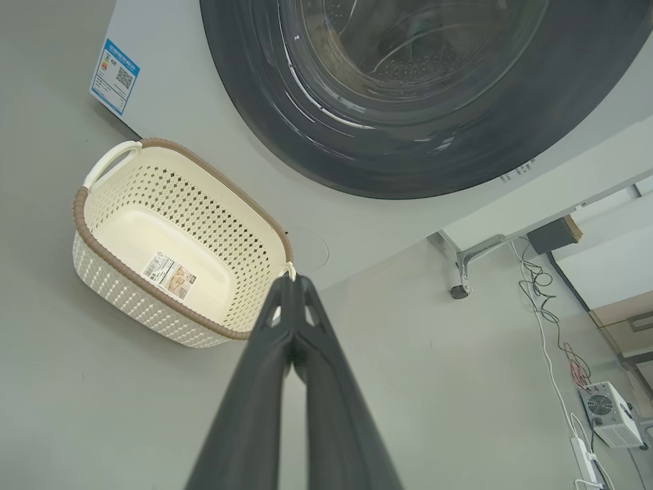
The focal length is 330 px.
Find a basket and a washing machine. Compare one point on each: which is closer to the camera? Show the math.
Basket: at (183, 249), depth ≈ 58.6 cm
Washing machine: at (380, 111), depth ≈ 47.5 cm
Comparison: 47.5 < 58.6
Closer to the camera: washing machine
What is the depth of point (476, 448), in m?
0.88
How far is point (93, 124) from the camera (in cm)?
60.1
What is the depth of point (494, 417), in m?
1.03
